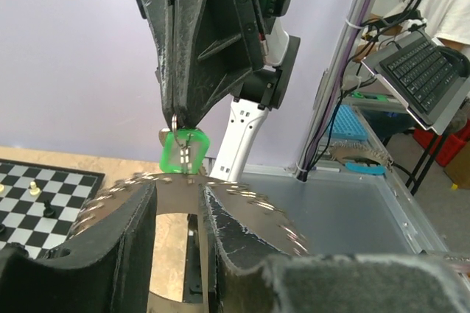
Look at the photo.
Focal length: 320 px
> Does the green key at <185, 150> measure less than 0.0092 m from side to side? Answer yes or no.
no
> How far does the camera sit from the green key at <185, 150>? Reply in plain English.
Relative to the camera, the green key at <185, 150> sits at a depth of 154 mm.
